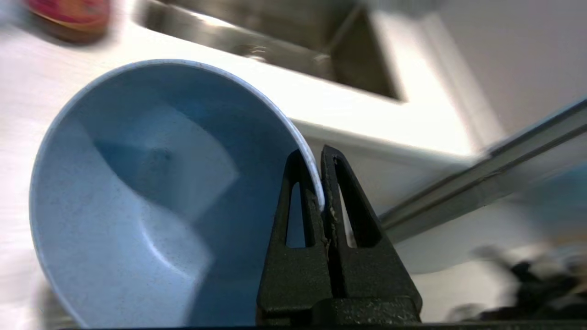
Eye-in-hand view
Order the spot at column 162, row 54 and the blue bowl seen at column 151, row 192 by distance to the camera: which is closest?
That would be the blue bowl seen at column 151, row 192.
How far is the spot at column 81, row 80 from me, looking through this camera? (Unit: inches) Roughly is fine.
13 in or so.
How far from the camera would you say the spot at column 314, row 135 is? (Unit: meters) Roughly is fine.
The camera is 0.49 m from the spot at column 314, row 135.
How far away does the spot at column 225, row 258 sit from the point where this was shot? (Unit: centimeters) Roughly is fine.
That's 16 cm.
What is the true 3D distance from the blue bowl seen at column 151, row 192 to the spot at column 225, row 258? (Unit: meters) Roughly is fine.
Around 0.05 m.
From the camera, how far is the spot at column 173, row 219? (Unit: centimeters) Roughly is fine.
17 cm, roughly.
